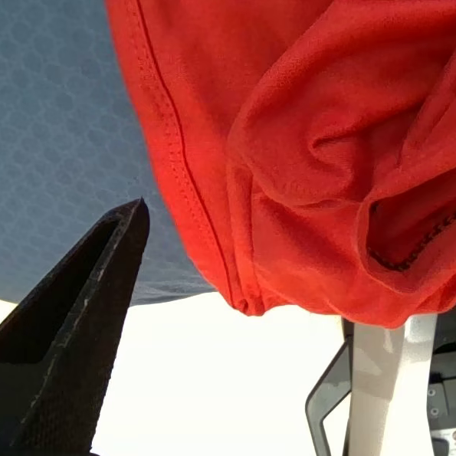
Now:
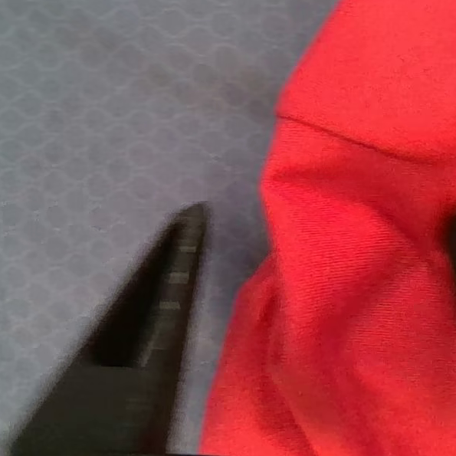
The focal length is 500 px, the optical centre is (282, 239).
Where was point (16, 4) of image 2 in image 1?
out of view
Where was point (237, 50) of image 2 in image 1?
out of view
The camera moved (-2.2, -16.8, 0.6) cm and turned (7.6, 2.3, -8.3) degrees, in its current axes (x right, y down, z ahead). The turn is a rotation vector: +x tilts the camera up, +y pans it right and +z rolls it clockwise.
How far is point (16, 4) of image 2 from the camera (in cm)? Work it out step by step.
Same point in image 1: out of view, so can't triangulate
Estimated depth ≈ 14.0 cm
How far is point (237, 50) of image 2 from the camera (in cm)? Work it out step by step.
Same point in image 1: out of view, so can't triangulate
Estimated depth ≈ 13.4 cm
